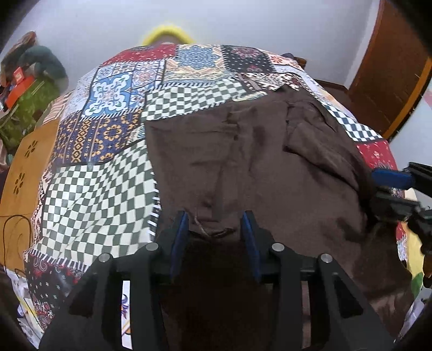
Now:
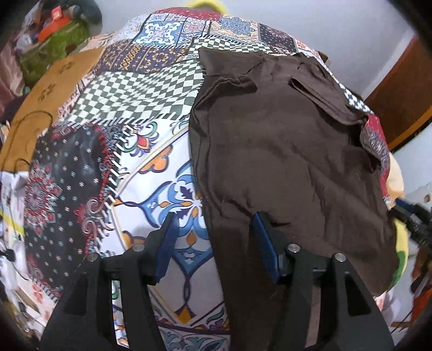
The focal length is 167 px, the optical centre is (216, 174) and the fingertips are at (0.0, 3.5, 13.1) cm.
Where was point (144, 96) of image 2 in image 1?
[102, 205]
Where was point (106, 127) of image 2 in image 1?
[76, 271]
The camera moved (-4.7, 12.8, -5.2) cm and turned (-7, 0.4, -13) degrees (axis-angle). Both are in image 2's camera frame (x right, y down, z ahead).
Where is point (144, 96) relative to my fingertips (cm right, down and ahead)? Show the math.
Match in image 1: (102, 205)
Lens distortion: too large to triangulate
Depth ≈ 24.1 cm
Right of the camera ≈ -12.2 cm
Down from the camera ≈ -13.1 cm
Offset = (right, down, depth) - fingertips = (-12.2, -13.1, 24.1) - (0.0, 3.5, 13.1) = (-12.2, -16.6, 11.0) cm
If I closed now, would that point be between the fingertips? no
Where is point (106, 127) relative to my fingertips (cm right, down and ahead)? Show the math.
Match in image 1: (76, 271)
Lens distortion: too large to triangulate
Depth ≈ 18.2 cm
Right of the camera ≈ -14.9 cm
Down from the camera ≈ -6.3 cm
Offset = (right, down, depth) - fingertips = (-14.9, -6.3, 18.2) - (0.0, 3.5, 13.1) = (-14.9, -9.8, 5.1) cm
If I closed now, would that point be between the fingertips? no
